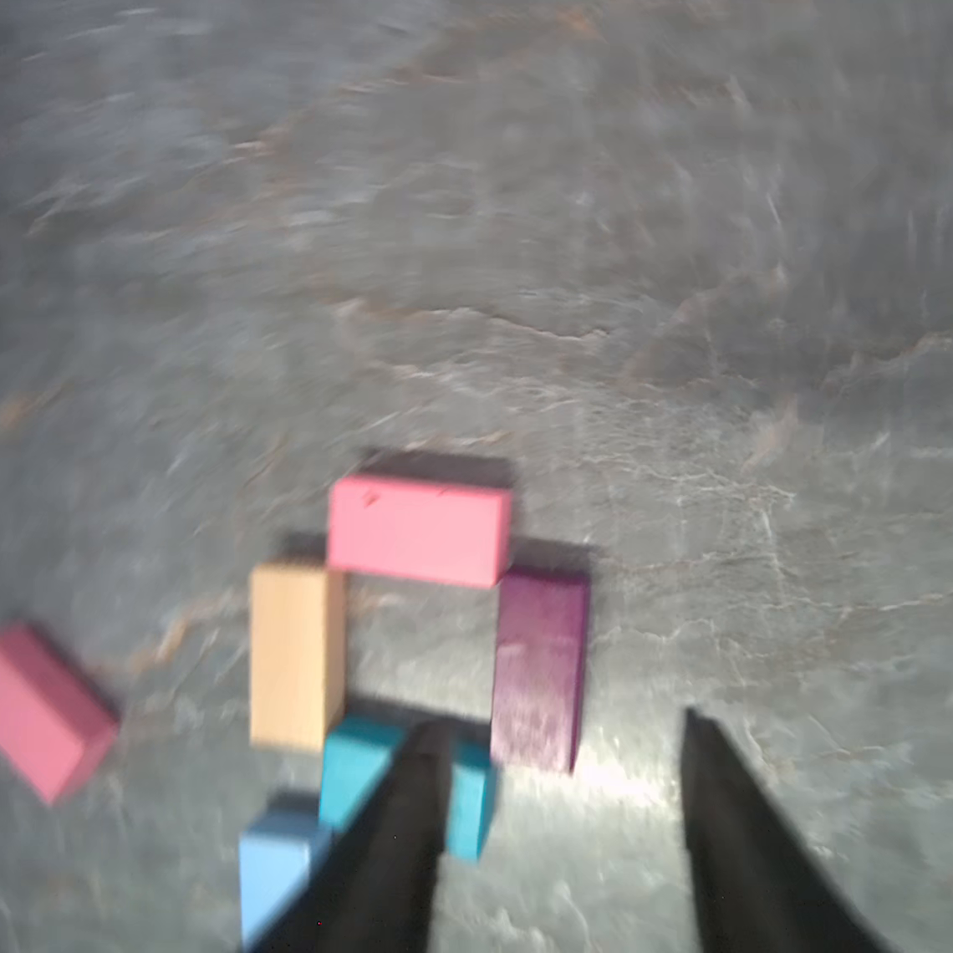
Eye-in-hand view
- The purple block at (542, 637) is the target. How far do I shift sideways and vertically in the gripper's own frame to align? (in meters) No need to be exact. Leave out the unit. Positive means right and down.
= (-0.01, 0.05)
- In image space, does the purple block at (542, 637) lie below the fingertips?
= No.
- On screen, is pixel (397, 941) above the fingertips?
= No.
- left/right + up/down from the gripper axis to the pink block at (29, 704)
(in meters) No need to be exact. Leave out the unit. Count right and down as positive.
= (-0.21, 0.09)
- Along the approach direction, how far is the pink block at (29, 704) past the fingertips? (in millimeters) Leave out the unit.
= 87
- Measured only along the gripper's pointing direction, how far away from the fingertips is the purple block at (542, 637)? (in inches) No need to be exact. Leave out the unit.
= 3
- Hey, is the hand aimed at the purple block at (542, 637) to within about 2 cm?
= No.
